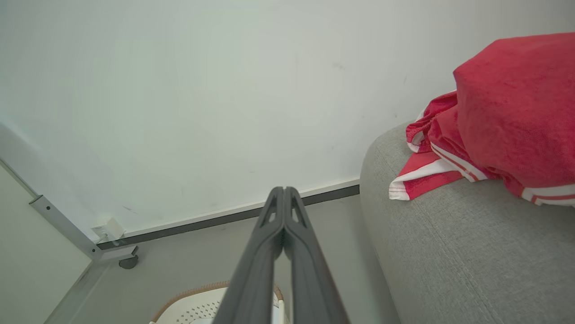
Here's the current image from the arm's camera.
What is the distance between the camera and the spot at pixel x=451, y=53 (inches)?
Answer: 20.9in
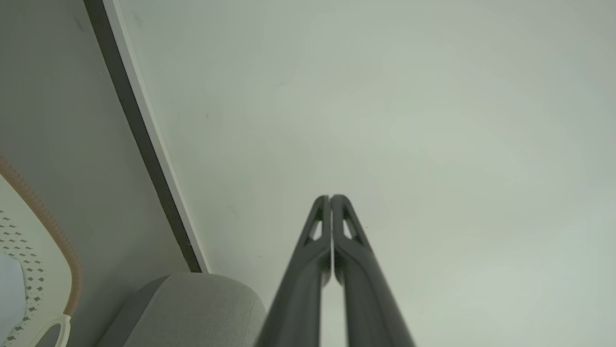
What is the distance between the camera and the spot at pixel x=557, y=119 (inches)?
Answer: 22.4in
